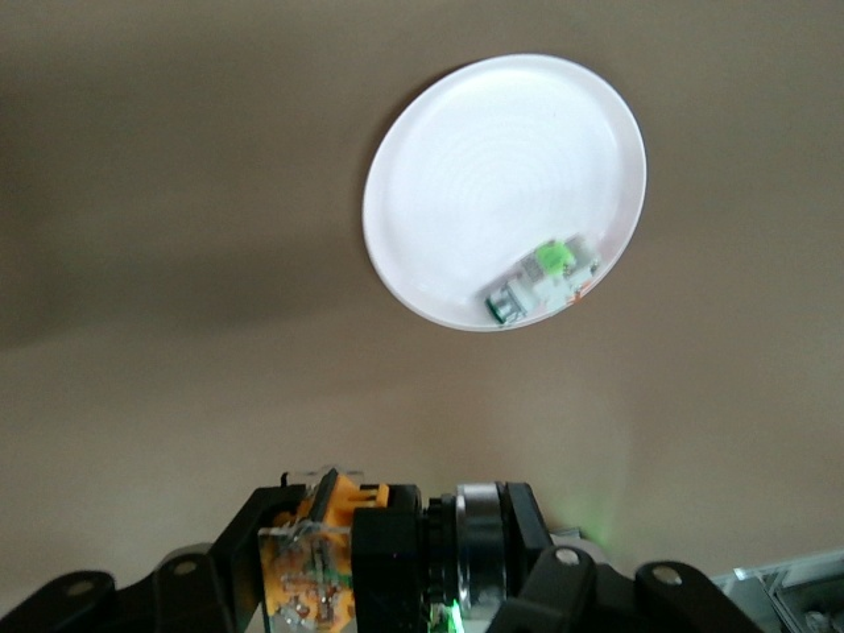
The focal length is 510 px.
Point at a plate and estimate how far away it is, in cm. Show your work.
Location: (488, 173)
Edges: (398, 299), (611, 85)
Span in pixels = √((611 - 398)² + (299 - 85)²) = 302 px
Physical span ≈ 18.7 cm
Depth = focal length × physical span / span in pixels = 510 × 18.7 / 302 = 31.6 cm
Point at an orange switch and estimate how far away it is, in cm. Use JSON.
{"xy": [346, 551], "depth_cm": 12.7}
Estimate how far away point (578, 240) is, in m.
0.361
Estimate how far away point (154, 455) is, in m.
0.429
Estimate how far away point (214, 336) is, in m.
0.372
